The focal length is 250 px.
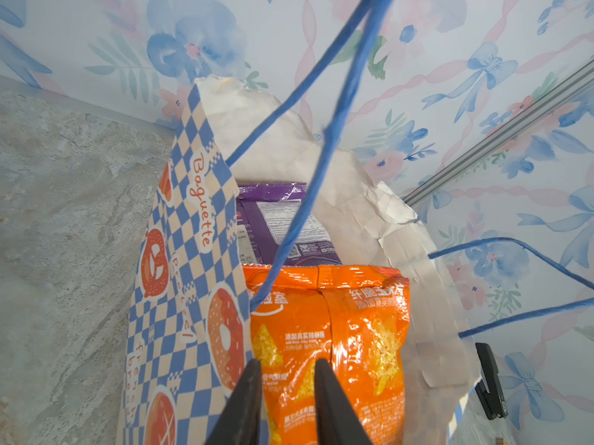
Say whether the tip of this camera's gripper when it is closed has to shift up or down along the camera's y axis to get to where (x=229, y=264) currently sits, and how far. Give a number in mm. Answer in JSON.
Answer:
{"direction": "up", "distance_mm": 35}

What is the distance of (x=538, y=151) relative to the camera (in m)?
0.689

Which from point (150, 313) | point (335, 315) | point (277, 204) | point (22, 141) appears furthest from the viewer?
point (22, 141)

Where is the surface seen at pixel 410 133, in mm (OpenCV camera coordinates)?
(304, -222, 683)

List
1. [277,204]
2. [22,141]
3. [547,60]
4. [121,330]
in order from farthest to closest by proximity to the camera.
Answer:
[547,60] → [22,141] → [121,330] → [277,204]

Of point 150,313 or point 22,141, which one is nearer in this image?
point 150,313

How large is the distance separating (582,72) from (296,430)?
94.5cm

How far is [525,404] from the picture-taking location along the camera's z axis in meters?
0.644

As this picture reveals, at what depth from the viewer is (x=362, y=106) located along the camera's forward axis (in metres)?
0.574

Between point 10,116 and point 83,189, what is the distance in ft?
0.429

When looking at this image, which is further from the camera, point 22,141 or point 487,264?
point 487,264

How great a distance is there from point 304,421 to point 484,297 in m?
0.836

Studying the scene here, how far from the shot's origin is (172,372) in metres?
0.147

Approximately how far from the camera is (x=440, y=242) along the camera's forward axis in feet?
2.828

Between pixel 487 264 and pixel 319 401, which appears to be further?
pixel 487 264

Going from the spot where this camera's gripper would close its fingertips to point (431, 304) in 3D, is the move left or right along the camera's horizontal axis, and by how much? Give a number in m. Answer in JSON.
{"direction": "right", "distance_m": 0.138}

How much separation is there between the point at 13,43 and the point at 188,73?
0.737 feet

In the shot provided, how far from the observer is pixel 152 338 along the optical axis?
0.173 m

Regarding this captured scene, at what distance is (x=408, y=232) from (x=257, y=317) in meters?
0.205

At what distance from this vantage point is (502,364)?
691 millimetres

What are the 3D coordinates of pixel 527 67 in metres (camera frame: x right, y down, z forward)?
(0.526, -0.330, 0.591)

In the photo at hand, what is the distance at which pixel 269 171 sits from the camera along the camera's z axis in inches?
9.97

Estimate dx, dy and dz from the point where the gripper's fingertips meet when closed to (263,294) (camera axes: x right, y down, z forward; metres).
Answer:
(-0.014, -0.019, 0.031)

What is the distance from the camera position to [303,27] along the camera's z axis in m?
0.417

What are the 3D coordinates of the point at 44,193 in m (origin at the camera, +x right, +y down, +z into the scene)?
(-0.323, -0.035, 0.310)

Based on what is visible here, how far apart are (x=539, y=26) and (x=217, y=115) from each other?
0.697 metres

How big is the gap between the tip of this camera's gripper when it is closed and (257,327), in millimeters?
36
